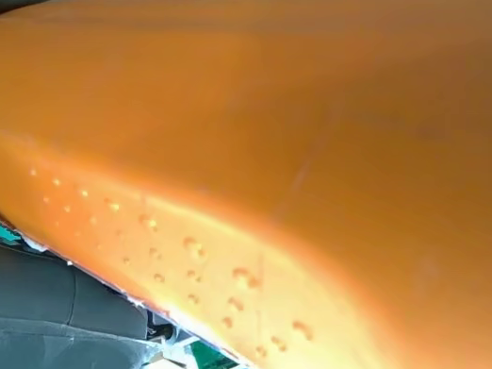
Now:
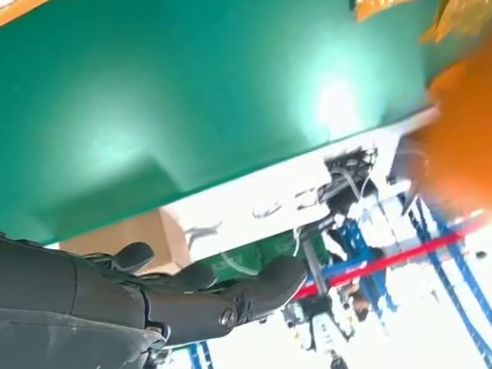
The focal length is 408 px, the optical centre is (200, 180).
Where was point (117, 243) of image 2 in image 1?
hidden
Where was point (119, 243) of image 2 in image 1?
hidden
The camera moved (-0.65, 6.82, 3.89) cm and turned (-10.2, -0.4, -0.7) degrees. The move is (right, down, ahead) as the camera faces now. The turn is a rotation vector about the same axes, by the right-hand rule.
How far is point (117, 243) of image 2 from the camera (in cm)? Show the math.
Match in image 1: hidden, so can't triangulate
Estimated depth ≈ 76.9 cm
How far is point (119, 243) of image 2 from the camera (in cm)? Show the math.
Match in image 1: hidden, so can't triangulate
Estimated depth ≈ 77.0 cm
